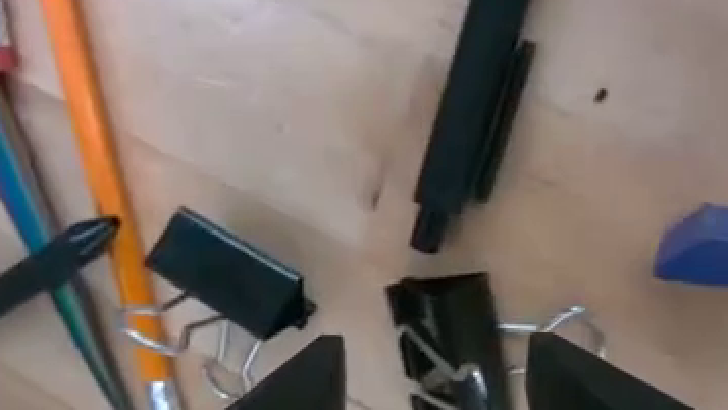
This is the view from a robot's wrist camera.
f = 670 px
In the frame, which way do you look from the small black binder clip at (447, 362) to find the black pen at (482, 58): down or up? -> up
Should the black pen at (482, 58) be slid right or left to be centred horizontally, assuming the camera doesn't move? -> left
